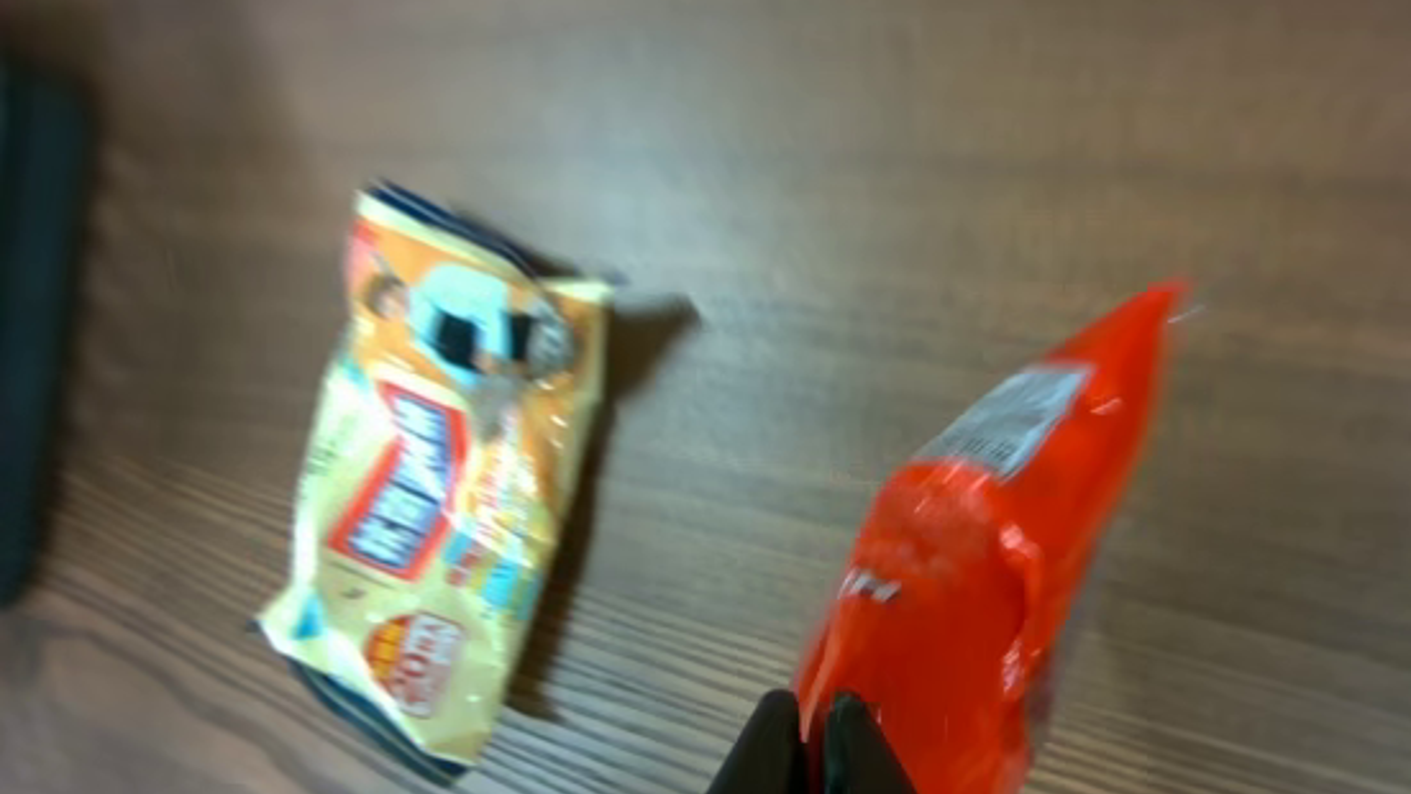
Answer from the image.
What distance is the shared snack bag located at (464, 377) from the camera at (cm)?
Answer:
I'd estimate 31.1 centimeters.
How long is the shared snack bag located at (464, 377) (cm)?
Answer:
around 20.2 centimeters
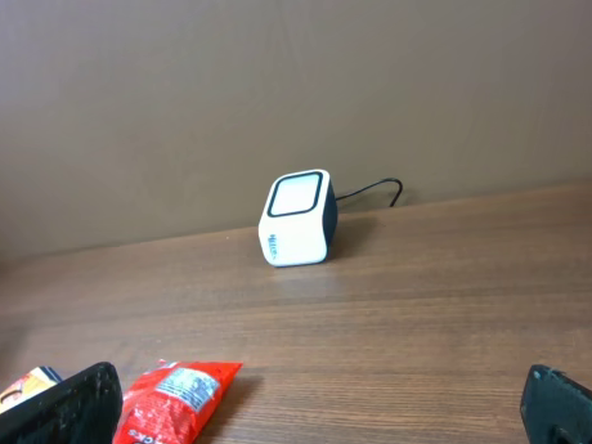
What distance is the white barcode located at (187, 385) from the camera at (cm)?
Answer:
I'd estimate 33.7 centimeters.
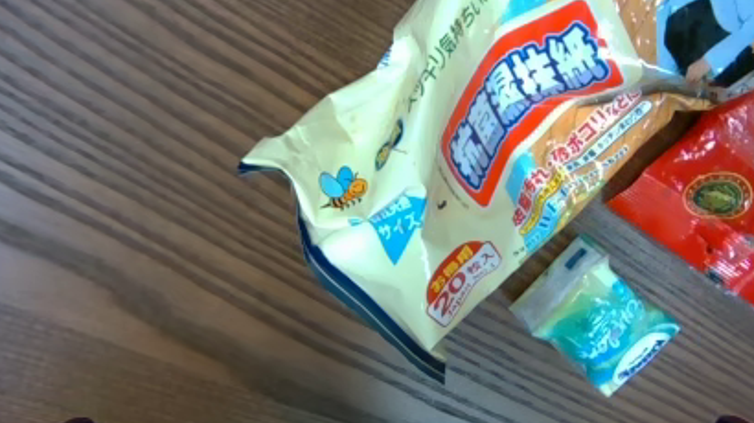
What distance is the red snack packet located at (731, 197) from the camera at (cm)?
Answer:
I'd estimate 27.0 centimeters.
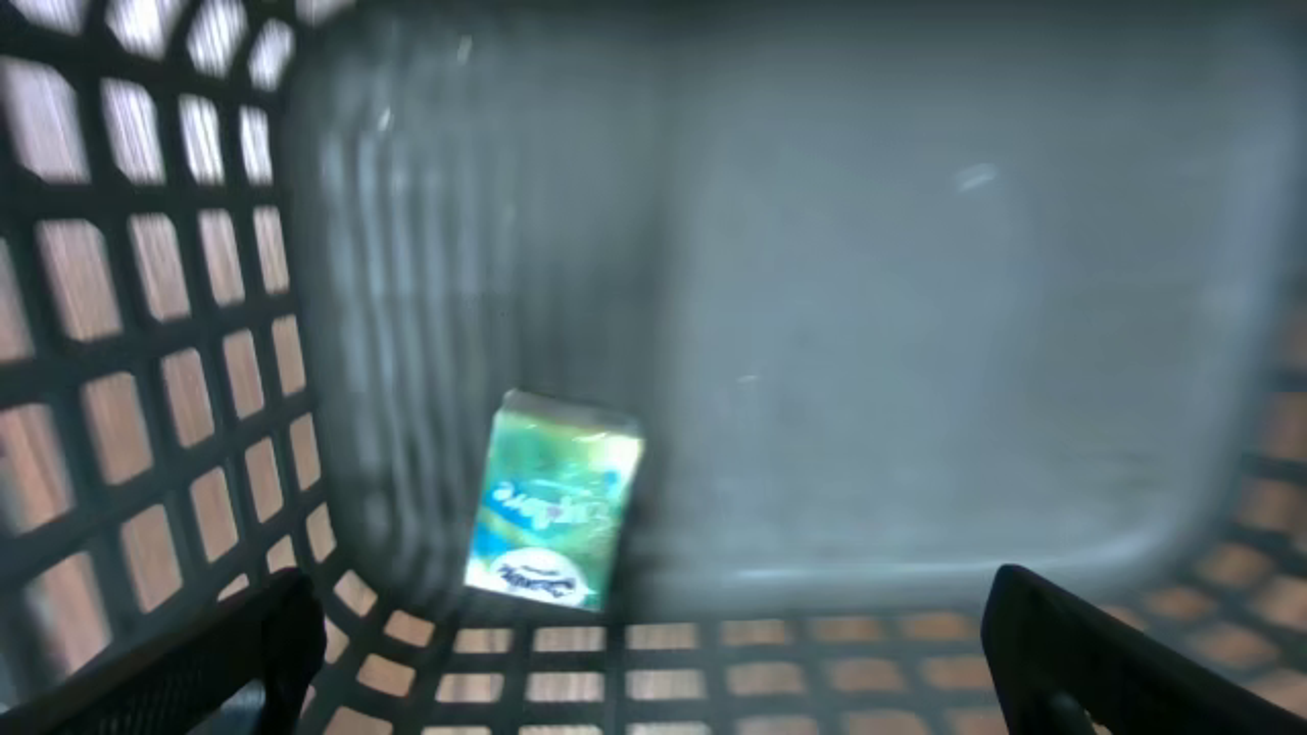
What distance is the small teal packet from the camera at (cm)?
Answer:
I'd estimate 23.3 centimeters.
